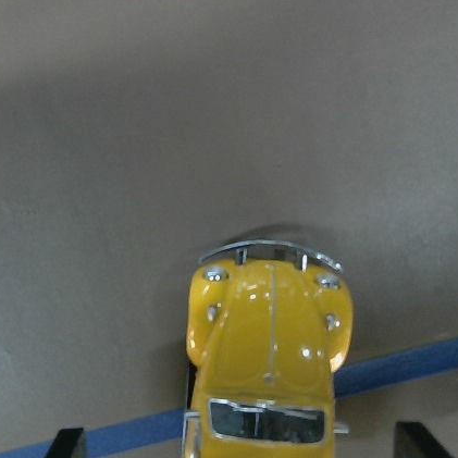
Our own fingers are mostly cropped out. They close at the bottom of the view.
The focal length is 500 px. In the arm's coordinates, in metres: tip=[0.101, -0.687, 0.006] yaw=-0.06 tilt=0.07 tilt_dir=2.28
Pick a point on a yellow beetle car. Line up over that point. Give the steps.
Yellow beetle car: pixel (271, 301)
Going straight down, the gripper lands at: (236, 440)
Gap right in the image ~ 0.010 m
Gap up in the image ~ 0.047 m
Image right, in the arm's axes = (cos(yaw), sin(yaw)) = (cos(-0.06), sin(-0.06)) = (0.998, -0.060)
Image up, in the arm's axes = (-sin(yaw), cos(yaw)) = (0.060, 0.998)
Move = gap right * image right + gap up * image up = 0.010 * (0.998, -0.060) + 0.047 * (0.060, 0.998) = (0.013, 0.046) m
Target = tip + move = (0.101, -0.687) + (0.013, 0.046) = (0.114, -0.641) m
Length of the move = sqrt(0.013**2 + 0.046**2) = 0.048 m
Lined up already (within 0.02 m)? 0.048 >= 0.02, so no
